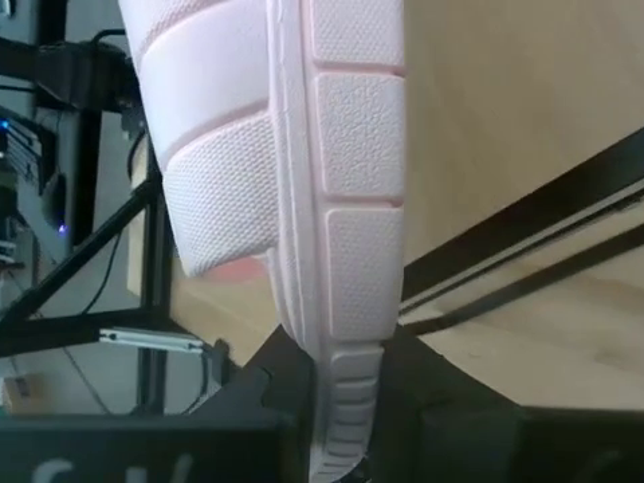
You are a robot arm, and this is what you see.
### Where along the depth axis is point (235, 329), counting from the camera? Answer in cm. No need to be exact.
57 cm

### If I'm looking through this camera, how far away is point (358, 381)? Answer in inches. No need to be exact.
3 in

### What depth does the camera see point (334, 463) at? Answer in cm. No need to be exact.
9 cm

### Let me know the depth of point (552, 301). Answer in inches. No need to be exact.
12 in

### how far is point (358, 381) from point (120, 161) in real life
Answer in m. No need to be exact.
0.79 m

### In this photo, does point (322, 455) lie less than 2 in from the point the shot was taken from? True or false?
false

